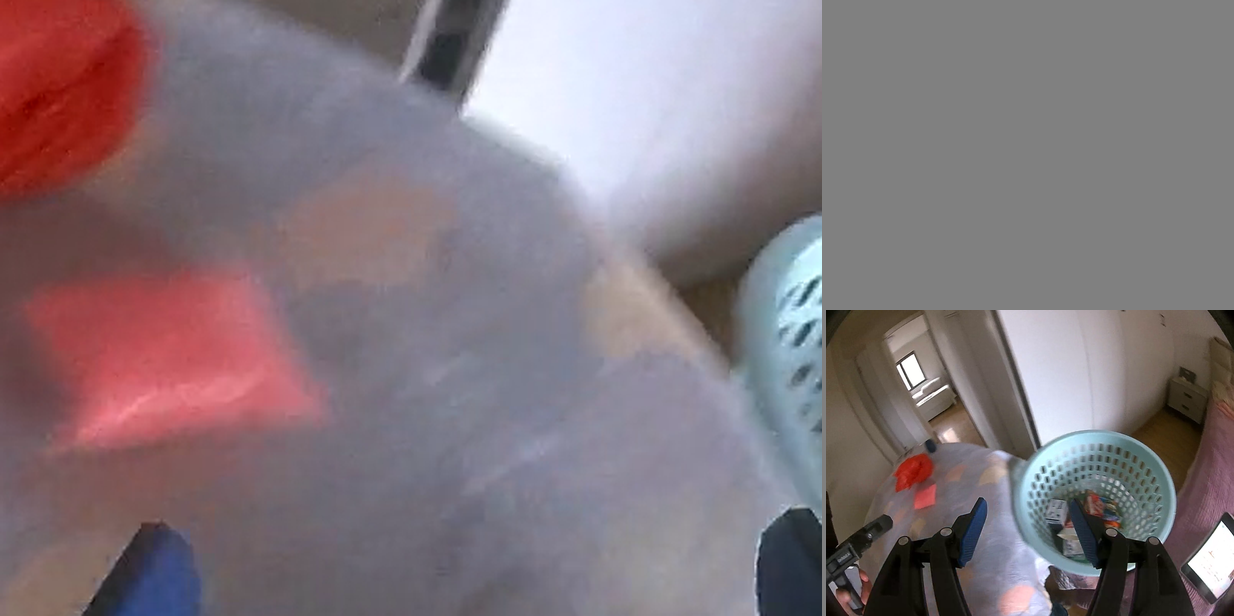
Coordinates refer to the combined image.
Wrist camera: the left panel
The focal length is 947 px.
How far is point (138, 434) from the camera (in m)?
0.20
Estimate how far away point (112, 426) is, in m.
0.20
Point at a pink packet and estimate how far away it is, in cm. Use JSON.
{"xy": [169, 358], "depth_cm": 19.1}
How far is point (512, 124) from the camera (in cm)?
74.7
